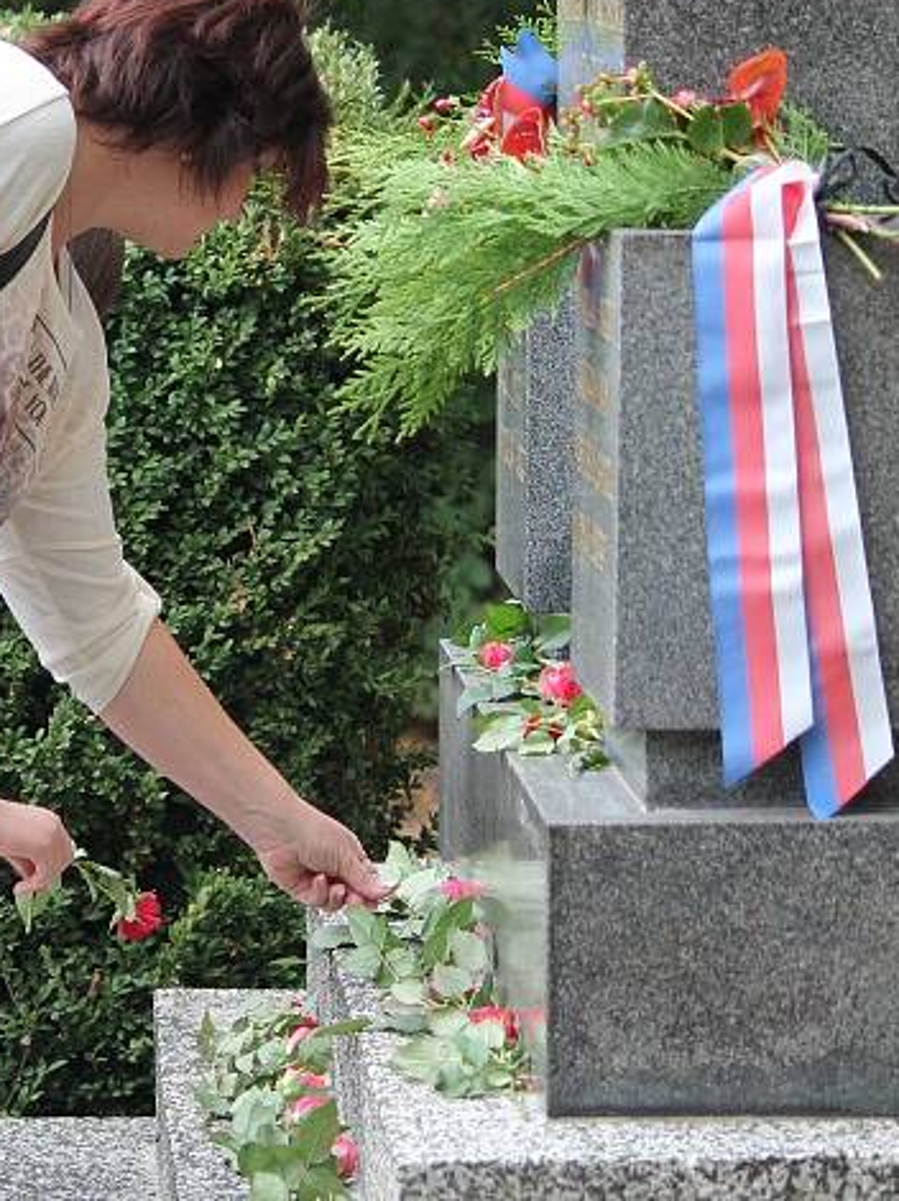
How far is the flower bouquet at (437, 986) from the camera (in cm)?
634.0
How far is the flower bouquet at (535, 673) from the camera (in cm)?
682.4
